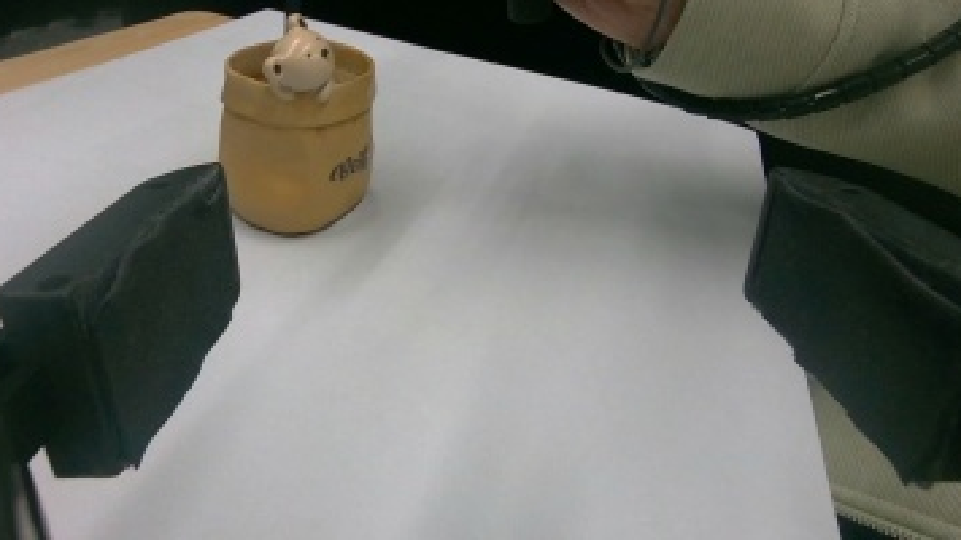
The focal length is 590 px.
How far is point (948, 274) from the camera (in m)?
0.06
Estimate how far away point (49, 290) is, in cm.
6.0
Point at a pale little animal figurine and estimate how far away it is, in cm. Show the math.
Location: (300, 60)
Edge pixels: (286, 99), (318, 36)
Span in the image = √((318 − 286)² + (99 − 36)²) = 71 px
Actual span ≈ 3.1 cm
Distance = focal length × actual span / span in the image = 590 × 3.1 / 71 = 25.8 cm
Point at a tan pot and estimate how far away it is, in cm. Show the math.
Location: (298, 144)
Edge pixels: (222, 135), (371, 141)
Span in the image = √((371 − 222)² + (141 − 135)²) = 149 px
Actual span ≈ 7.3 cm
Distance = focal length × actual span / span in the image = 590 × 7.3 / 149 = 28.9 cm
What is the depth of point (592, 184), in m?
0.39
